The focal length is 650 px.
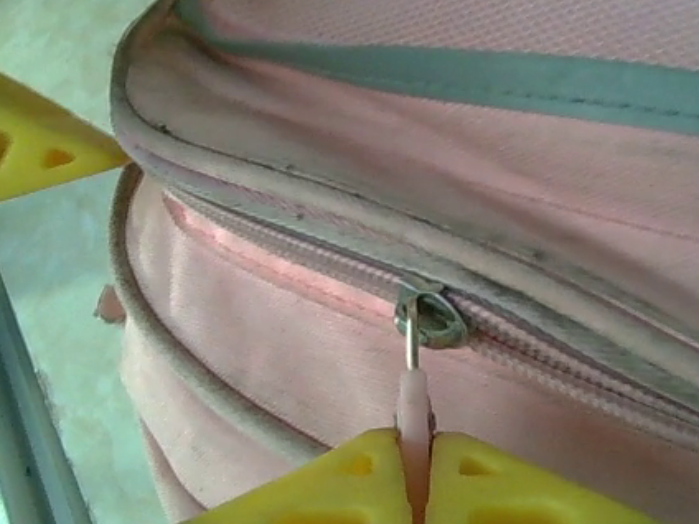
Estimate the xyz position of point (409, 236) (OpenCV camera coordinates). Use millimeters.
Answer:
(10, -4, 110)

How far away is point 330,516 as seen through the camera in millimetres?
72

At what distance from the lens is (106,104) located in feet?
1.297

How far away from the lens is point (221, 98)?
14.4cm

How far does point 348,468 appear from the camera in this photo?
0.269ft

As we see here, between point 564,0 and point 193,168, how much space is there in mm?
79

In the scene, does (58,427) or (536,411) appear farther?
(58,427)

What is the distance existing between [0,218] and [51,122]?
0.283 metres

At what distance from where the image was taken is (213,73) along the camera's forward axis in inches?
5.93

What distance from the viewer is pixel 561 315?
0.103 metres

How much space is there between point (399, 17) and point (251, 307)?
0.071m

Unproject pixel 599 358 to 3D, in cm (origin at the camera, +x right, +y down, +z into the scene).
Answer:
(4.0, 1.5, 10.1)

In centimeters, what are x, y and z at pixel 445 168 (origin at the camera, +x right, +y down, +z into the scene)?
(1.9, -1.8, 12.3)

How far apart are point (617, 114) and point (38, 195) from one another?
0.357 metres

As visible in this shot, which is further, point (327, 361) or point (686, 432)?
point (327, 361)

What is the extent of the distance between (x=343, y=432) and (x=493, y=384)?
0.030m

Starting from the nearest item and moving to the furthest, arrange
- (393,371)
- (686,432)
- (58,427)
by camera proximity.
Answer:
(686,432), (393,371), (58,427)

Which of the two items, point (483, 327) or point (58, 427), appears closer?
point (483, 327)

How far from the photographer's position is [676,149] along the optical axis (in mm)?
104

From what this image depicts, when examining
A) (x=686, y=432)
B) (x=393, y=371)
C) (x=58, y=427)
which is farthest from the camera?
(x=58, y=427)

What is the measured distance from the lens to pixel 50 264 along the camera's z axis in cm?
35.1

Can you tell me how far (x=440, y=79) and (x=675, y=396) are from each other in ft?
0.239

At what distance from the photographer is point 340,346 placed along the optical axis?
128 millimetres
